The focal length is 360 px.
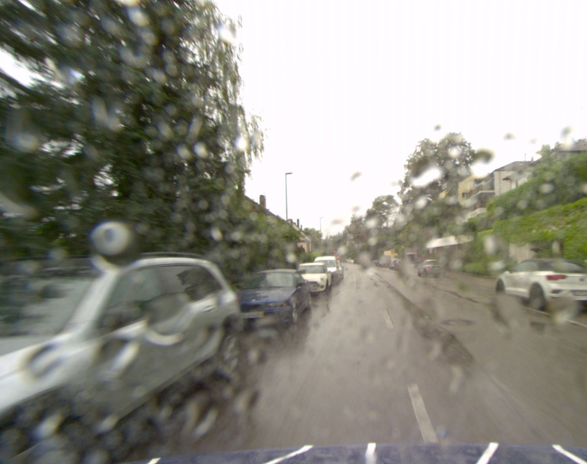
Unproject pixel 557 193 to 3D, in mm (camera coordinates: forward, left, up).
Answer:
(17793, -14868, 2274)

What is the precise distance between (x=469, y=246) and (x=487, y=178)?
29889 mm

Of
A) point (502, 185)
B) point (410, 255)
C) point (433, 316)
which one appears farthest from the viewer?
point (410, 255)

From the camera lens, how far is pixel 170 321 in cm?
386

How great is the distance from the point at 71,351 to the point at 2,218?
610 cm

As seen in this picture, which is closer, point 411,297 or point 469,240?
point 411,297

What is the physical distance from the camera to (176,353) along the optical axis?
3804 mm

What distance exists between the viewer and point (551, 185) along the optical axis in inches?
721

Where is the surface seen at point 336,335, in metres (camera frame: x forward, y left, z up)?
(7.67, -0.99, -2.26)

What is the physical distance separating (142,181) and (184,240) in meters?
2.18

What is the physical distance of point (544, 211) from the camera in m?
19.0

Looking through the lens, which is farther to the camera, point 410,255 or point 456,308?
point 410,255

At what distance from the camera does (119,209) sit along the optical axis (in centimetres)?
1065

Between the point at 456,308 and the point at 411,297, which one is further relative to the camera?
the point at 411,297

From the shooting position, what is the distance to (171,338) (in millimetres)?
3731

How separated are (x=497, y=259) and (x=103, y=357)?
83.1 ft

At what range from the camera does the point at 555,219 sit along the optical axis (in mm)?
17652

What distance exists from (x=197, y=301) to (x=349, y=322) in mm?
5534

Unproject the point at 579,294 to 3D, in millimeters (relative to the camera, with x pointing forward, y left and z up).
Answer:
(7993, -7531, -1603)

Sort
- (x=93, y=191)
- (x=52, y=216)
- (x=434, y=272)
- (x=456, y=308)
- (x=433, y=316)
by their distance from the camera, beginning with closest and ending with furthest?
1. (x=52, y=216)
2. (x=433, y=316)
3. (x=456, y=308)
4. (x=93, y=191)
5. (x=434, y=272)

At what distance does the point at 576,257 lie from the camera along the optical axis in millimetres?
15458

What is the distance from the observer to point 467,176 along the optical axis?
68.0 m

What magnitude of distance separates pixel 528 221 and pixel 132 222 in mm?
22005
